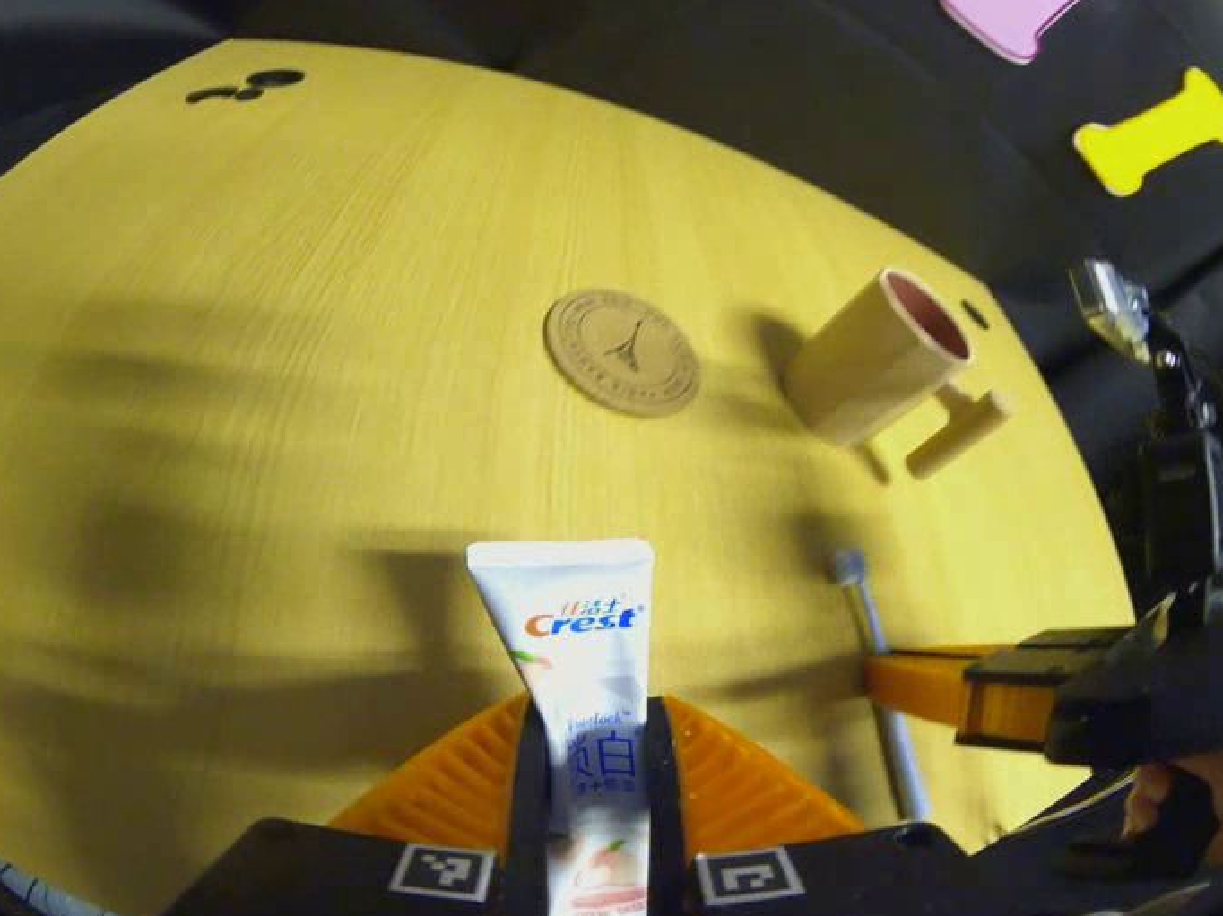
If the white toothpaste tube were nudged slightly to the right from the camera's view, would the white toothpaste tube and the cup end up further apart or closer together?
closer together
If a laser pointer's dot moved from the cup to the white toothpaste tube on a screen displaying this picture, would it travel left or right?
left
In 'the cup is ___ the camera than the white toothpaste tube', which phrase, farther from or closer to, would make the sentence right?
farther from
